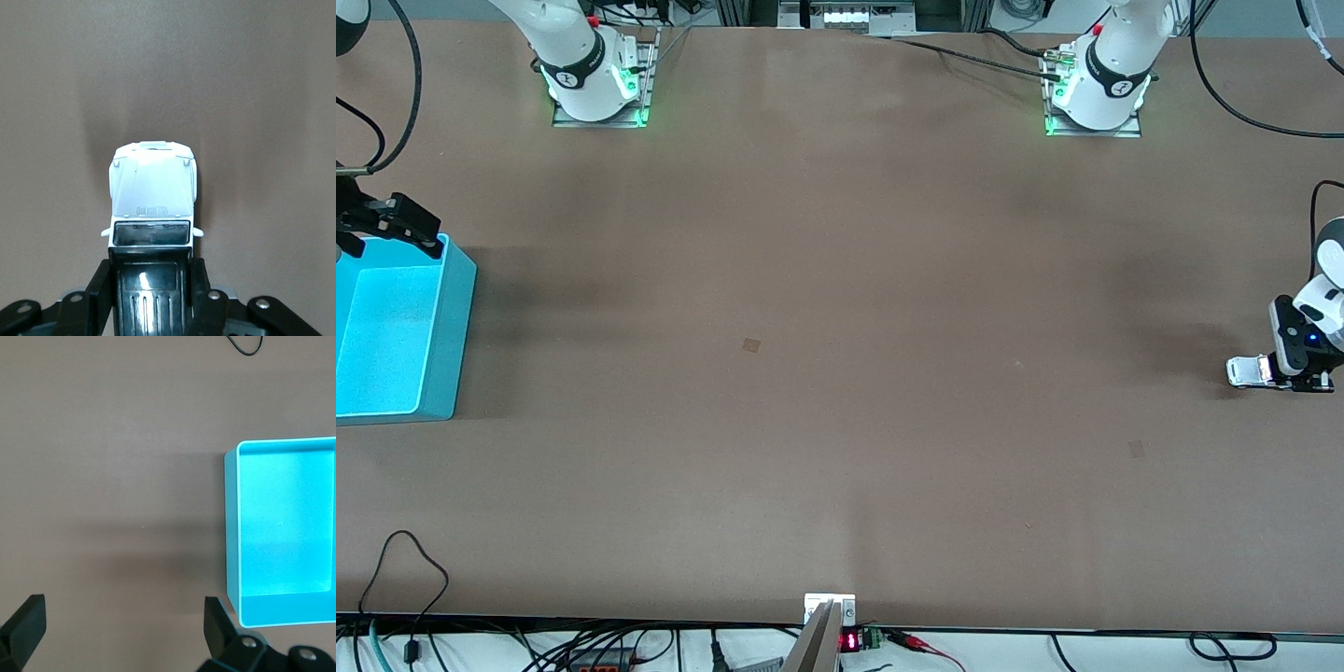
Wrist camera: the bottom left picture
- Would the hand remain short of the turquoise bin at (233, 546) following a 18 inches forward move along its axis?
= No
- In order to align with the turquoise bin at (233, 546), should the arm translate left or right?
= right
